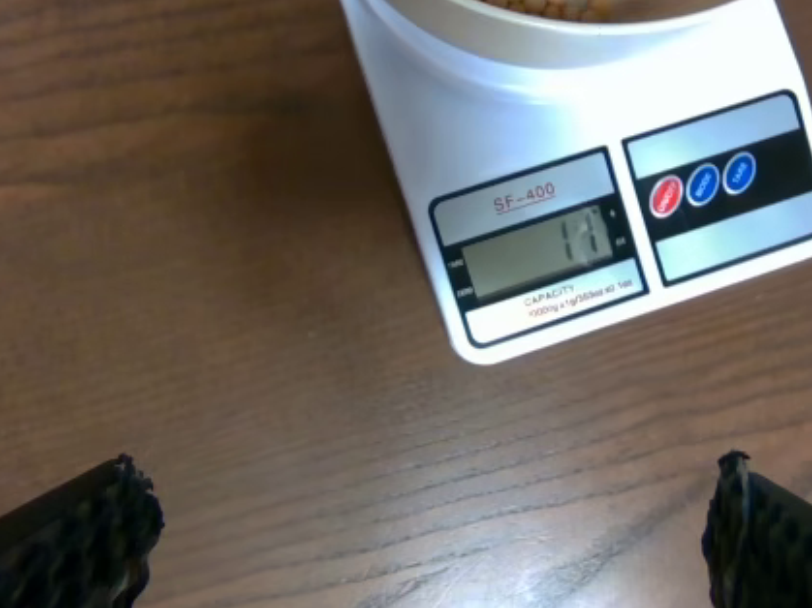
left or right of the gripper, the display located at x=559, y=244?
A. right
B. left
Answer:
A
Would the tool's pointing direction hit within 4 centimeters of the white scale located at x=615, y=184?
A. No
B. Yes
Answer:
A
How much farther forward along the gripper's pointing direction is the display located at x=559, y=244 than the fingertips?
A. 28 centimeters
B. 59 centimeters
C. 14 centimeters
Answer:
C
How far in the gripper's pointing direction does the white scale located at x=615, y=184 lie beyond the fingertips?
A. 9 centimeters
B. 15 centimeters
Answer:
B
